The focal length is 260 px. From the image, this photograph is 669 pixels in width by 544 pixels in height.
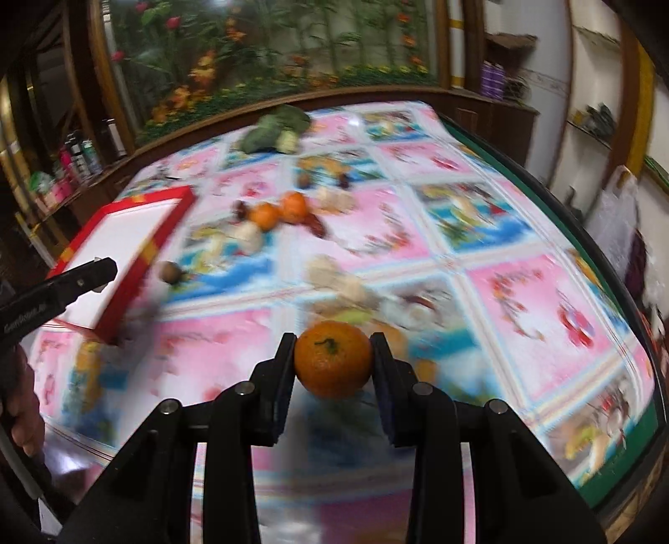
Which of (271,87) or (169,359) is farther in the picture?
(271,87)

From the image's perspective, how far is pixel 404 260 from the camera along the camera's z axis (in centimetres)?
20.8

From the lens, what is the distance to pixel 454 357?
14.7 cm

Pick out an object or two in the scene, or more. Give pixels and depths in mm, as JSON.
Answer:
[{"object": "green leafy vegetable", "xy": [275, 132], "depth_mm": 371}, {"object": "tray", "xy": [125, 234], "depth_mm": 297}, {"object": "patterned tablecloth", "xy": [522, 293], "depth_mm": 168}, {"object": "small brown fruit", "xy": [169, 272], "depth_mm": 212}]

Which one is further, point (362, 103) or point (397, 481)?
point (362, 103)

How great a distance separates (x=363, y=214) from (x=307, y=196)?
75 mm

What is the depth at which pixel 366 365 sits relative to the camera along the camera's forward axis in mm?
94

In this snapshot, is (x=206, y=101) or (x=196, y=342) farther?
(x=206, y=101)

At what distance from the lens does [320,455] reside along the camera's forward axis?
0.381 ft

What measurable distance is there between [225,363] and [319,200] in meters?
0.18

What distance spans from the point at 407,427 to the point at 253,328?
14.2 cm

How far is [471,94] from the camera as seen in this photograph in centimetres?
93.5

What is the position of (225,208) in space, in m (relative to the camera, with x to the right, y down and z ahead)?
(-0.134, -0.085, 0.300)

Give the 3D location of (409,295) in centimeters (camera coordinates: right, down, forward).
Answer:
(5.8, 1.4, 18.4)

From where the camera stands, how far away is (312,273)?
0.605 ft

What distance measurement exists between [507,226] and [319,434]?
10.16 inches

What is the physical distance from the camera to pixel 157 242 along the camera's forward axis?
10.01 inches

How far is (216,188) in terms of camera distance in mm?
348
